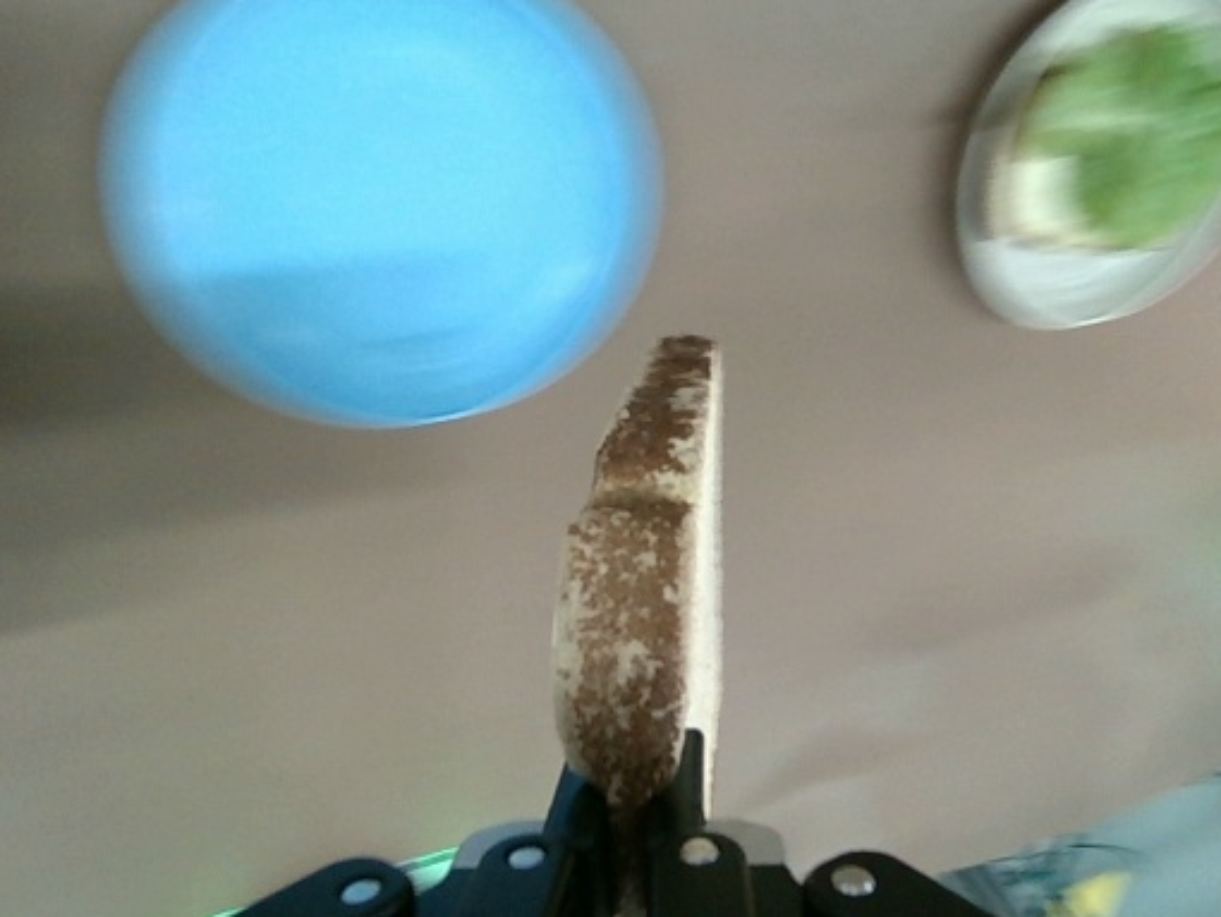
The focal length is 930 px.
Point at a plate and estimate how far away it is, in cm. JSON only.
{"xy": [379, 159], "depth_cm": 38.1}
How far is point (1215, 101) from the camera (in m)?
0.53
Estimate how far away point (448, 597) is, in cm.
51.4
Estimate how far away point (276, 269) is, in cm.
38.6
